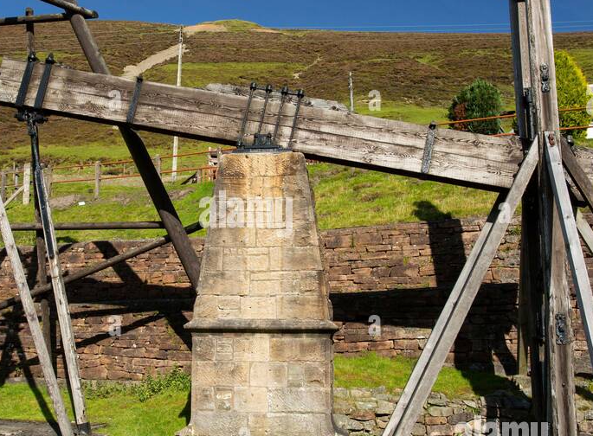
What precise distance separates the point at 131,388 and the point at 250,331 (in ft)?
17.0

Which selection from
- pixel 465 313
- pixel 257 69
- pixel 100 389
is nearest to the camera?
pixel 465 313

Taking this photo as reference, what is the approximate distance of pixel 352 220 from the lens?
1592 centimetres

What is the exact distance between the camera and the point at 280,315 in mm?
8216

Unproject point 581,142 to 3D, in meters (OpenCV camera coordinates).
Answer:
(8.29, -2.19, 21.01)

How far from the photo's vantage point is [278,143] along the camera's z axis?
881cm

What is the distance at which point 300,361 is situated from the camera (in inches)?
317

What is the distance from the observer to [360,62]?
68219 millimetres

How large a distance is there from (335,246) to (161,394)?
435 cm

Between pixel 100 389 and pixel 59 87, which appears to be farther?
pixel 100 389

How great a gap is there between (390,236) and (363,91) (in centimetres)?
4416

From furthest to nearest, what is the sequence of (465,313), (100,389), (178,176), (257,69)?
1. (257,69)
2. (178,176)
3. (100,389)
4. (465,313)

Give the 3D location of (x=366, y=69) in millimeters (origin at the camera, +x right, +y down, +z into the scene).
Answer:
(6272, -13456, 64199)

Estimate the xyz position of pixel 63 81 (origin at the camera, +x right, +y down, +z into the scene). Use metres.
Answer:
(-3.22, -1.88, 9.40)

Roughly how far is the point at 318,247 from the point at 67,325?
11.4 feet

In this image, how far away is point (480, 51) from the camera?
7510 centimetres

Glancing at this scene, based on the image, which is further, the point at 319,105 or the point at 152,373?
the point at 152,373

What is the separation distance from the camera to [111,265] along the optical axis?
1178 centimetres

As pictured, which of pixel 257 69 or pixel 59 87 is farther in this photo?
pixel 257 69

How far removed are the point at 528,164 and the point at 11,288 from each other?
10.9m

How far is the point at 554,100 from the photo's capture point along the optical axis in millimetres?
8807

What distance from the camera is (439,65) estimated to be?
226 ft

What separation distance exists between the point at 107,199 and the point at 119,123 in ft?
46.1
